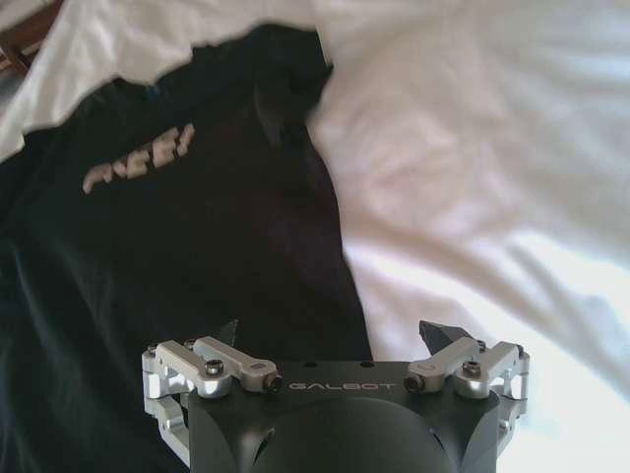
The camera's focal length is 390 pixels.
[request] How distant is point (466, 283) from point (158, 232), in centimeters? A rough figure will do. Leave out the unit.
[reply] 32
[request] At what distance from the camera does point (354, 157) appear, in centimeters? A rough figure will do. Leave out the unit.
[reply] 38
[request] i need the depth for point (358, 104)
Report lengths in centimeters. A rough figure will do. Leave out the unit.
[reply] 41
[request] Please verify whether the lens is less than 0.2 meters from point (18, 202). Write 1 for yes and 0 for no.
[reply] 0
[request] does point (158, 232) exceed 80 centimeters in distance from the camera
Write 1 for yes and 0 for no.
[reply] 0
